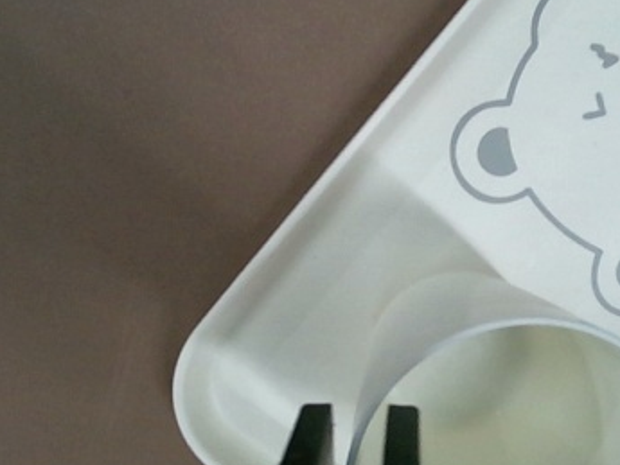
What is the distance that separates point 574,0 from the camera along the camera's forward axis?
0.201 m

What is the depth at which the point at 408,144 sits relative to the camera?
210 millimetres

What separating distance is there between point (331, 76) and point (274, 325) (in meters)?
0.079

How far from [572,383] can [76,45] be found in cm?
17.6

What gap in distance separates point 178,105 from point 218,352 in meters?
0.076

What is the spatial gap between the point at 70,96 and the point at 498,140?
0.423ft

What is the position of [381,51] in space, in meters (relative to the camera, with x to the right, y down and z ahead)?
(0.022, -0.055, 0.209)

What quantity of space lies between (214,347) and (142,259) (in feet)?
0.115

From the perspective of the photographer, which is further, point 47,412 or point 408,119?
point 47,412

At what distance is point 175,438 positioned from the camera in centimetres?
23.3

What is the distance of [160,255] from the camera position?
22.2 cm

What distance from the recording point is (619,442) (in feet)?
0.577

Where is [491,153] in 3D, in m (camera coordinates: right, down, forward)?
(0.056, -0.025, 0.210)

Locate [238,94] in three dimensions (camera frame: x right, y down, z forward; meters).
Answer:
(-0.021, -0.042, 0.213)

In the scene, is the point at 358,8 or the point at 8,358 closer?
the point at 358,8

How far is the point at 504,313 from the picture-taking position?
6.26 inches

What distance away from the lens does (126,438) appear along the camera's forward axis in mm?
233

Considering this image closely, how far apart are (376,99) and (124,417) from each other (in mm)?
128

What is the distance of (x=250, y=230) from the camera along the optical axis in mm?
220

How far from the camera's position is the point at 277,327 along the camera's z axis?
221 millimetres
